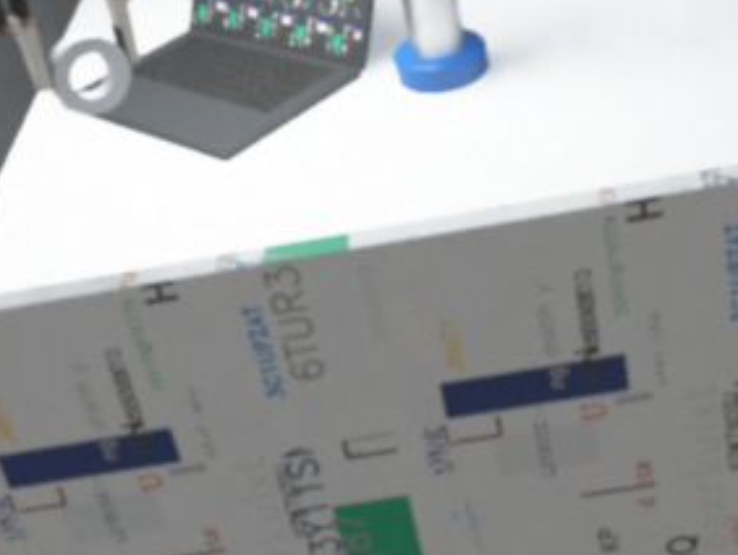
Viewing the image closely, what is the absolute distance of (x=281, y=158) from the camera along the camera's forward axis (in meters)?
1.399

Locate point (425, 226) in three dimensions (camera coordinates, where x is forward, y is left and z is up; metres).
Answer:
(0.823, -0.035, 0.032)

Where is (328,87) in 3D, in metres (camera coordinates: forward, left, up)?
(1.491, 0.046, 0.214)

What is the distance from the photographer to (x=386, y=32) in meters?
1.617

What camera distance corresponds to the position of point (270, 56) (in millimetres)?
1593

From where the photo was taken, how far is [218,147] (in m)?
1.421

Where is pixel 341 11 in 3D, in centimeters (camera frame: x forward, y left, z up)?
(152.7, 3.2, 30.8)

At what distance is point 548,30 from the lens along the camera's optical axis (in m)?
1.532

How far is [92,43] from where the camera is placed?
93.8 cm

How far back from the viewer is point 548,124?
1.347m

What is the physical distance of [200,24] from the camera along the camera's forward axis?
1707 millimetres

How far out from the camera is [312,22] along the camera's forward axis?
5.123ft
